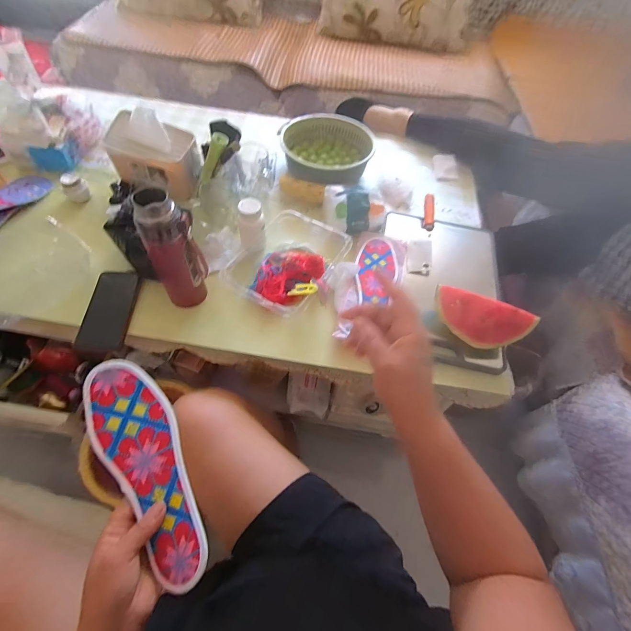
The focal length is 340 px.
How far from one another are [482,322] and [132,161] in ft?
2.50

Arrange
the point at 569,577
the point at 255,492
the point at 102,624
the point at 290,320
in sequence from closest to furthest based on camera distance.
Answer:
the point at 102,624
the point at 255,492
the point at 290,320
the point at 569,577

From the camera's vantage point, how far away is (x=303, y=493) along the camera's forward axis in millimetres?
508

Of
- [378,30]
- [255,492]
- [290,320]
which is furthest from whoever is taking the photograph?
[378,30]

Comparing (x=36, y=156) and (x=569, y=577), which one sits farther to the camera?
(x=36, y=156)

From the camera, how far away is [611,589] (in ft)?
1.94

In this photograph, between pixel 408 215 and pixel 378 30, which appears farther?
pixel 378 30

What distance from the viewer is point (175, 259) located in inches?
20.72

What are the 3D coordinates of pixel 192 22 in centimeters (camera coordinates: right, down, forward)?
(-53.6, -127.7, 146.8)

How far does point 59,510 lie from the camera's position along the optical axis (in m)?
0.64

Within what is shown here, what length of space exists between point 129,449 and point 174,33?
70.13 inches

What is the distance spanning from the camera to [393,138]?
3.216 feet

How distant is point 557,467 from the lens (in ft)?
2.40

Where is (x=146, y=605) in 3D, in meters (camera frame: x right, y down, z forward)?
(-0.165, 0.284, 0.329)

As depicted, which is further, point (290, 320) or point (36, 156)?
point (36, 156)

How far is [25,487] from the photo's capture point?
0.63m

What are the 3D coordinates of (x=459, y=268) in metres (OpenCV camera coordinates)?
(0.295, -0.097, 0.689)

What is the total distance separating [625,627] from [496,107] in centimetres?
155.8

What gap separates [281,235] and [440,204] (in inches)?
16.47

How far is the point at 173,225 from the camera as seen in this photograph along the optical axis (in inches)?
19.09

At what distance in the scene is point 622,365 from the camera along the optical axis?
71.0 centimetres

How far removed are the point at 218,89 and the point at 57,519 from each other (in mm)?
1401

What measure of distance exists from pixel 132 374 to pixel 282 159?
69.3cm
